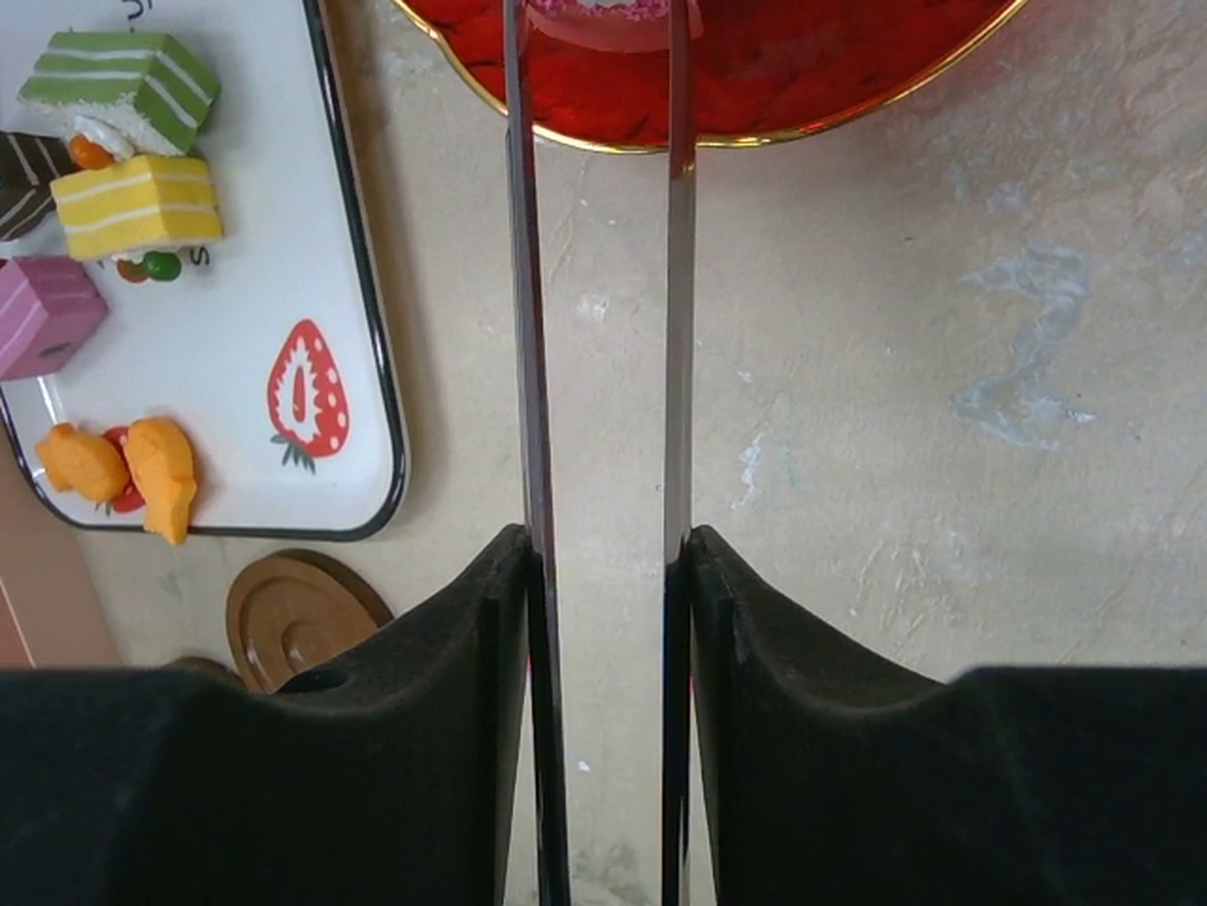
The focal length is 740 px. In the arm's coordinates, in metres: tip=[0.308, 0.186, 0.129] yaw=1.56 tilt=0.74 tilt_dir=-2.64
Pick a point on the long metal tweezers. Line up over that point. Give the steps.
Long metal tweezers: pixel (538, 586)
Where the gripper would land: (753, 428)
Gap right in the image ≈ -0.003 m
Gap up in the image ≈ -0.001 m
Image right, in the arm's axes = (cos(yaw), sin(yaw)) = (cos(1.56), sin(1.56)) = (0.011, 1.000)
Image up, in the arm's axes = (-sin(yaw), cos(yaw)) = (-1.000, 0.011)
Move = gap right × image right + gap up × image up = -0.003 × (0.011, 1.000) + (-0.001) × (-1.000, 0.011) = (0.001, -0.003) m
Target = tip + move = (0.308, 0.186) + (0.001, -0.003) = (0.309, 0.183) m
Distance to move = √(0.001² + (-0.003)²) = 0.003 m
Already lined up (within 0.02 m)? 0.003 < 0.02, so yes
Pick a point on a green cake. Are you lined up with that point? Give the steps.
Green cake: pixel (136, 83)
Where the gripper would land: (753, 428)
Gap right in the image ≈ -0.215 m
Gap up in the image ≈ 0.119 m
Image right, in the arm's axes = (cos(yaw), sin(yaw)) = (cos(1.56), sin(1.56)) = (0.011, 1.000)
Image up, in the arm's axes = (-sin(yaw), cos(yaw)) = (-1.000, 0.011)
Move = gap right × image right + gap up × image up = -0.215 × (0.011, 1.000) + 0.119 × (-1.000, 0.011) = (-0.121, -0.214) m
Target = tip + move = (0.308, 0.186) + (-0.121, -0.214) = (0.187, -0.028) m
Distance to move = √((-0.121)² + (-0.214)²) = 0.246 m
Lined up (within 0.02 m)? 0.246 ≥ 0.02, so no
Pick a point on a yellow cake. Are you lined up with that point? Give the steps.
Yellow cake: pixel (136, 206)
Where the gripper would land: (753, 428)
Gap right in the image ≈ -0.240 m
Gap up in the image ≈ 0.078 m
Image right, in the arm's axes = (cos(yaw), sin(yaw)) = (cos(1.56), sin(1.56)) = (0.011, 1.000)
Image up, in the arm's axes = (-sin(yaw), cos(yaw)) = (-1.000, 0.011)
Move = gap right × image right + gap up × image up = -0.240 × (0.011, 1.000) + 0.078 × (-1.000, 0.011) = (-0.081, -0.239) m
Target = tip + move = (0.308, 0.186) + (-0.081, -0.239) = (0.227, -0.053) m
Distance to move = √((-0.081)² + (-0.239)²) = 0.252 m
Lined up (within 0.02 m)? 0.252 ≥ 0.02, so no
